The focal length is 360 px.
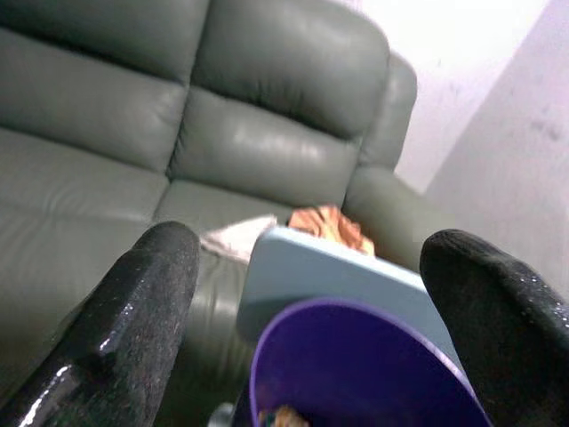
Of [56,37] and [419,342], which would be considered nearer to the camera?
[419,342]

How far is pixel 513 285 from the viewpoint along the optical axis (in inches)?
2.66

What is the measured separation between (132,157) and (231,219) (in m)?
0.304

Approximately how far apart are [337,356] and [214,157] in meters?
0.604

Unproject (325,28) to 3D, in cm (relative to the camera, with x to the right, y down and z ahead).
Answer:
(9.8, -48.9, 94.1)

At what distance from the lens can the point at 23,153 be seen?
30.78 inches

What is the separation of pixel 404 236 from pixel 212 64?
2.107ft

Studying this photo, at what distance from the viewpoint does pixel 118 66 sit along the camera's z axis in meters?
0.889

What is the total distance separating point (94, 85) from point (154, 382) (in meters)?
0.969

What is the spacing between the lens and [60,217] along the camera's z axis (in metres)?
0.642

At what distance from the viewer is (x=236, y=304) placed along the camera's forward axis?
615 millimetres

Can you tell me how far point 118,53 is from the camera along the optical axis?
2.870 feet

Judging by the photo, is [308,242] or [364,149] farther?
[364,149]

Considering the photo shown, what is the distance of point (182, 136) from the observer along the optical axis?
0.932m

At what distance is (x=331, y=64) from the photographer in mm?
949

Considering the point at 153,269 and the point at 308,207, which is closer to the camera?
the point at 153,269

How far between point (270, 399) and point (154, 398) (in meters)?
0.491

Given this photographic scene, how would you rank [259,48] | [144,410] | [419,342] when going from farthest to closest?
[259,48] → [419,342] → [144,410]

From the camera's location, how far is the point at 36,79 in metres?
0.838

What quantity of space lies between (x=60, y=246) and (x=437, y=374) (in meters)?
0.585

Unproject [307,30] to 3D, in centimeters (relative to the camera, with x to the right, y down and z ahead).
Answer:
(4.8, -47.2, 92.1)

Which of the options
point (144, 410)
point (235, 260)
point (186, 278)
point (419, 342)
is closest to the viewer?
point (144, 410)

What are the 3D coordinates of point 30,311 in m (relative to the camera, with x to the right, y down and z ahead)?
(-0.368, 0.139, 0.512)
